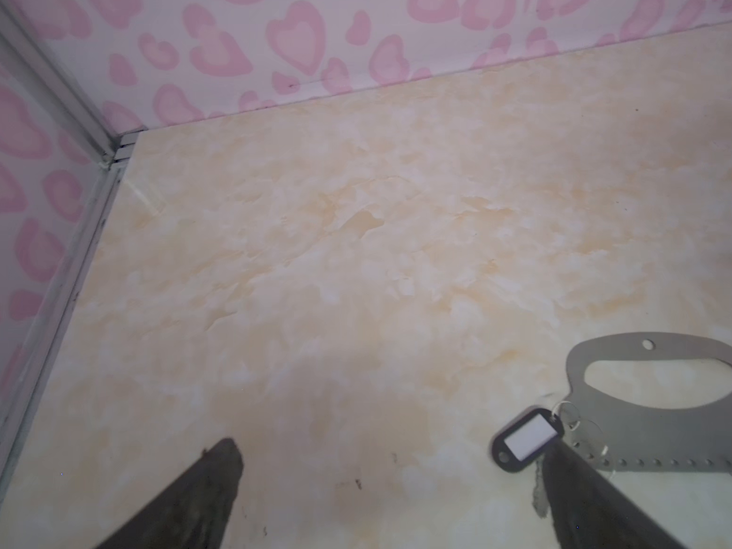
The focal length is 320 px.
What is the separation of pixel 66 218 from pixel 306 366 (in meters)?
0.374

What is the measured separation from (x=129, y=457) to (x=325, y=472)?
0.136 meters

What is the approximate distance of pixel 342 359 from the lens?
0.241m

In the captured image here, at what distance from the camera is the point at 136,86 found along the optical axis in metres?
0.426

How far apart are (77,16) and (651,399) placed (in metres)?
0.631

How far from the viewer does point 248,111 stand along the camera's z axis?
466mm

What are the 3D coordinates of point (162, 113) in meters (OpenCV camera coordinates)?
(-0.278, -0.207, 0.458)

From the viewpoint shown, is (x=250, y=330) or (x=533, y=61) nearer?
(x=250, y=330)

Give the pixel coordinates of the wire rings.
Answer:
(577,422)

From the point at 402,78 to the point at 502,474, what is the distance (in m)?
0.467

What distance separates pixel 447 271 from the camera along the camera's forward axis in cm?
26.8

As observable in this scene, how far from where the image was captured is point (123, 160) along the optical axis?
1.445ft

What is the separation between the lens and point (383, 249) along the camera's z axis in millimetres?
289

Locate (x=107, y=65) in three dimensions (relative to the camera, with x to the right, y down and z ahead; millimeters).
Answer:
(-311, -236, 406)

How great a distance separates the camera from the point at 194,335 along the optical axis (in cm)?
26.8

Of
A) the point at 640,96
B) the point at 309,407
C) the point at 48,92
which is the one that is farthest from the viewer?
the point at 48,92

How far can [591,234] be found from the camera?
10.59 inches

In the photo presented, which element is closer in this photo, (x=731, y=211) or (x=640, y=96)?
(x=731, y=211)
